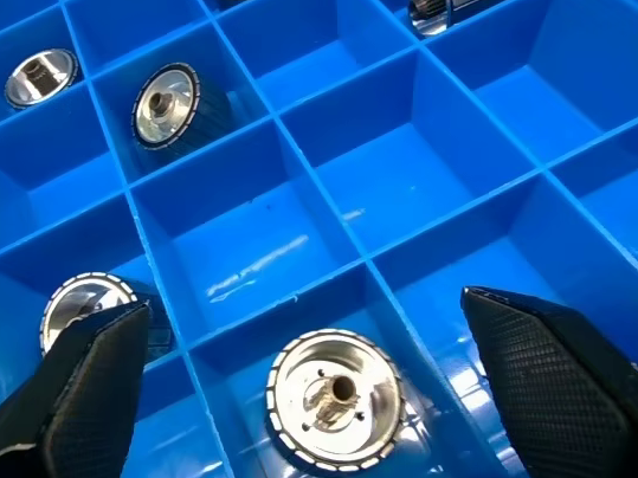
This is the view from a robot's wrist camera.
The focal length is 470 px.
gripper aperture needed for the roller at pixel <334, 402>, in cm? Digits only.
3.5
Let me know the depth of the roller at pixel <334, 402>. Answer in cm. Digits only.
11.9
